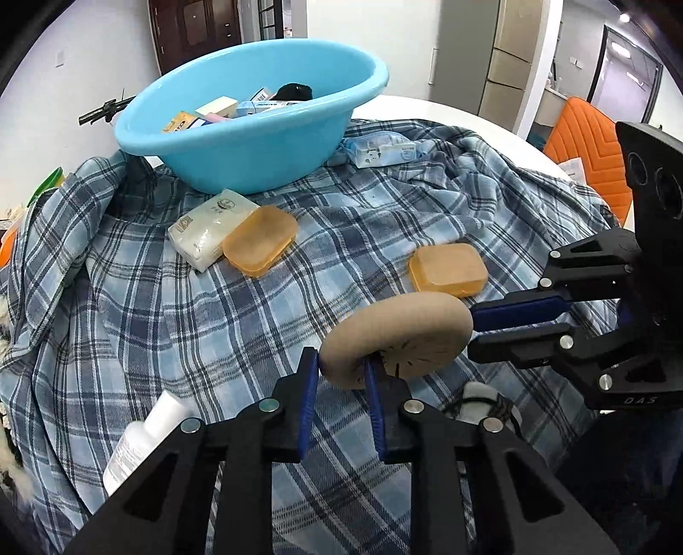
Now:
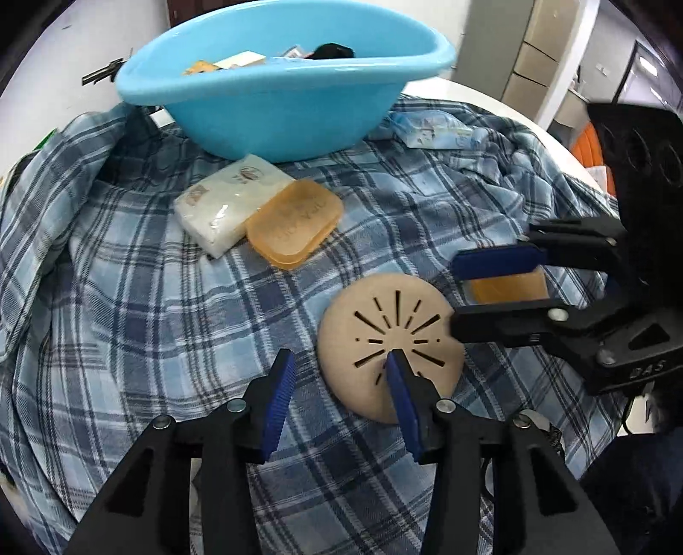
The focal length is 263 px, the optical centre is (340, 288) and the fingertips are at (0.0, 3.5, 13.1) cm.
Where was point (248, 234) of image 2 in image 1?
[224, 251]
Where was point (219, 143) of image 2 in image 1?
[201, 181]
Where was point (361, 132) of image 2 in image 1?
[318, 161]
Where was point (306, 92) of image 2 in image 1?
[269, 136]
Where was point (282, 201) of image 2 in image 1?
[250, 224]
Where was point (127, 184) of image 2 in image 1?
[130, 218]
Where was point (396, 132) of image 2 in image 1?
[349, 156]
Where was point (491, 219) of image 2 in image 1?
[431, 219]
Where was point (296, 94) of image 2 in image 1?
[261, 138]
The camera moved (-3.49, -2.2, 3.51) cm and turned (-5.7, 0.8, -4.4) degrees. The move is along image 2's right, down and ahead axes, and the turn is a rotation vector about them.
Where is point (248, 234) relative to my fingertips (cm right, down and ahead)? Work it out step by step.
Same point in image 1: (224, 251)
Lens distortion: too large to triangulate
Estimated depth ≈ 14.5 cm
Right of the camera ≈ -5.4 cm
Down from the camera ≈ -3.2 cm
From the fingertips = (right, down, depth) − fingertips = (-5.4, -3.2, 14.5) − (0.0, 3.5, 13.1) = (-5.4, -6.7, 1.4) cm
Between the fingers? no
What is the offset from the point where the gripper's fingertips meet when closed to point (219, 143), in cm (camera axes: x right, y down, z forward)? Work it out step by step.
Same point in image 1: (201, 181)
Lens distortion: too large to triangulate
Estimated depth ≈ 16.9 cm
Right of the camera ≈ -9.6 cm
Down from the camera ≈ -11.5 cm
From the fingertips = (right, down, depth) − fingertips = (-9.6, -11.5, 16.9) − (0.0, 3.5, 13.1) = (-9.6, -15.0, 3.8) cm
Between the fingers? no
